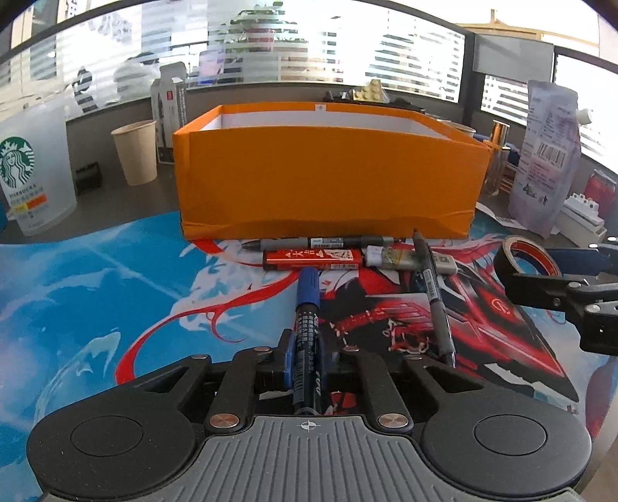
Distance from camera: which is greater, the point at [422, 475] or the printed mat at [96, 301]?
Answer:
the printed mat at [96, 301]
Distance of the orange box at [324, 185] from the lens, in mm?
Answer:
226 millimeters
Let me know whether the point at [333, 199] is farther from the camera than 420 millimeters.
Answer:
no
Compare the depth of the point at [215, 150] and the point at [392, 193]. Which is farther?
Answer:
the point at [392, 193]
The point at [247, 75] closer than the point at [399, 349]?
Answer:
no
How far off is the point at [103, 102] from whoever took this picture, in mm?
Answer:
363 millimeters
